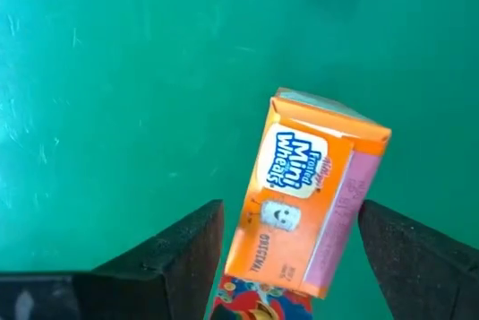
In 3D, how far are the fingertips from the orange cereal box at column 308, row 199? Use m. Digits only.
0.012
